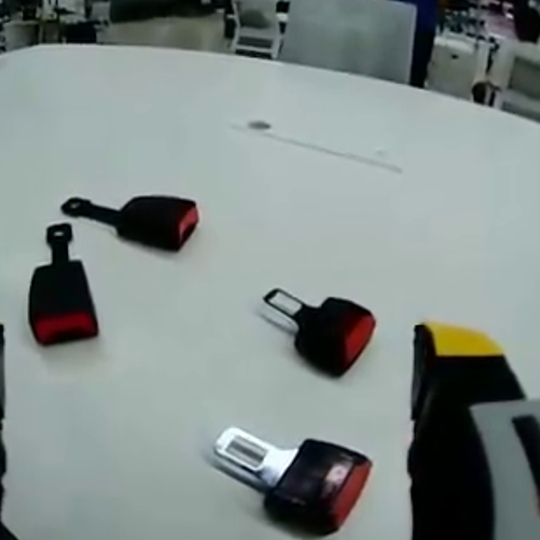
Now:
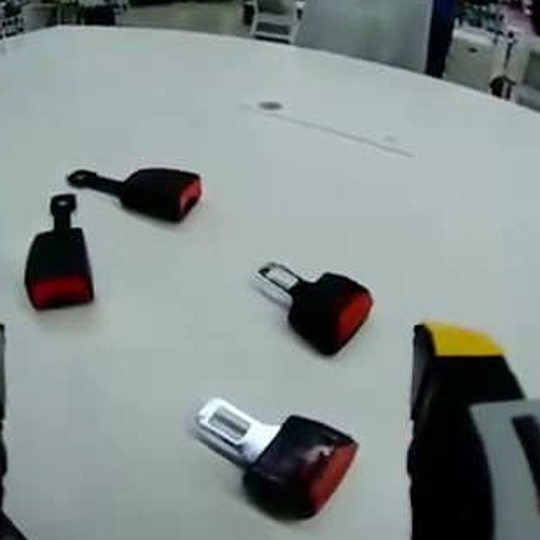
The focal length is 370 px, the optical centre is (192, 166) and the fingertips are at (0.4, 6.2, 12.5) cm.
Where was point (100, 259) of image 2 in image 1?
[100, 291]
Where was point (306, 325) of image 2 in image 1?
[313, 350]
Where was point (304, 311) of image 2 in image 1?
[311, 337]
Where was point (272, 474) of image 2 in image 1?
[293, 496]
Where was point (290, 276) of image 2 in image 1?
[294, 302]
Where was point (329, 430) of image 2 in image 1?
[344, 451]
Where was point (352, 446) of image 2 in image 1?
[366, 464]
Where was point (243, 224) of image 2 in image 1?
[240, 247]
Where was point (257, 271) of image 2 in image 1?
[261, 298]
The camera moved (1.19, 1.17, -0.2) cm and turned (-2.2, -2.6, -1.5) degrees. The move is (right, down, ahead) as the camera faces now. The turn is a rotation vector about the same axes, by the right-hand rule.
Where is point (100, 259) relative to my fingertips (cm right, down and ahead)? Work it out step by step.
Match in image 1: (100, 291)
Lens distortion: too large to triangulate
Depth ≈ 29.5 cm
Right of the camera ≈ -7.7 cm
Down from the camera ≈ 7.8 cm
From the fingertips = (right, down, depth) - fingertips = (-7.7, 7.8, 29.5) - (0.4, 6.2, 12.5) = (-8.1, 1.6, 17.0) cm
Between the fingers? no
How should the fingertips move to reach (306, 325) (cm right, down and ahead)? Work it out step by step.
Match in image 1: (313, 350)
Lens distortion: too large to triangulate
Depth ≈ 21.6 cm
Right of the camera ≈ 7.4 cm
Down from the camera ≈ 10.4 cm
From the fingertips = (right, down, depth) - fingertips = (7.4, 10.4, 21.6) - (0.4, 6.2, 12.5) = (7.0, 4.2, 9.1) cm
Between the fingers? no
